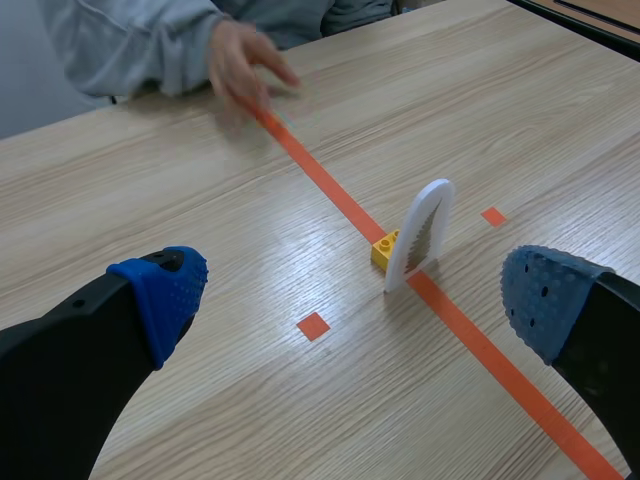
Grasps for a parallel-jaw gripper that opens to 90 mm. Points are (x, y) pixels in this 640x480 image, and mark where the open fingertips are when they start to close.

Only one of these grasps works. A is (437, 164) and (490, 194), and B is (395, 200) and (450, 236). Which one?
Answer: B

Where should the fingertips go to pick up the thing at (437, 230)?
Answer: [[385, 239], [470, 196]]

